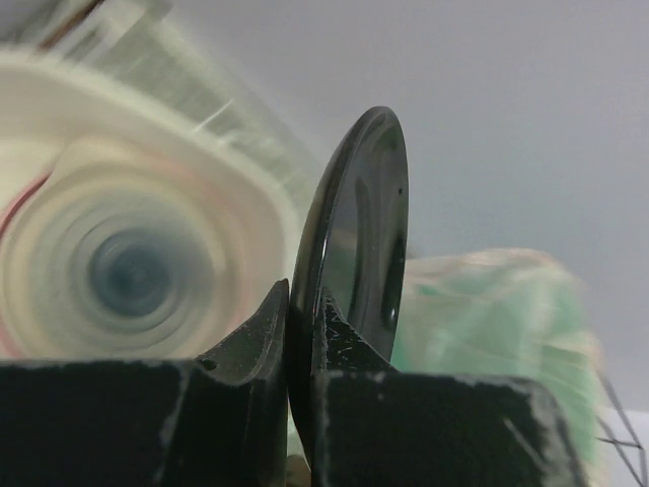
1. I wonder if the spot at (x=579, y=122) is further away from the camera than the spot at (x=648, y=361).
no
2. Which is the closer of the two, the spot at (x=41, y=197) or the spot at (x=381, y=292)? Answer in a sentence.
Of the spot at (x=41, y=197) and the spot at (x=381, y=292), the one in front from the camera's view is the spot at (x=381, y=292).
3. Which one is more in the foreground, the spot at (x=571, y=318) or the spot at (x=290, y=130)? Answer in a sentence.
In the depth comparison of the spot at (x=571, y=318) and the spot at (x=290, y=130), the closer one is the spot at (x=571, y=318).
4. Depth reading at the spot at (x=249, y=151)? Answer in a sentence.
From where the picture was taken, the spot at (x=249, y=151) is about 47.3 cm away.
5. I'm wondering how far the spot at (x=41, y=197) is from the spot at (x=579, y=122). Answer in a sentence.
The spot at (x=579, y=122) and the spot at (x=41, y=197) are 47.7 cm apart.
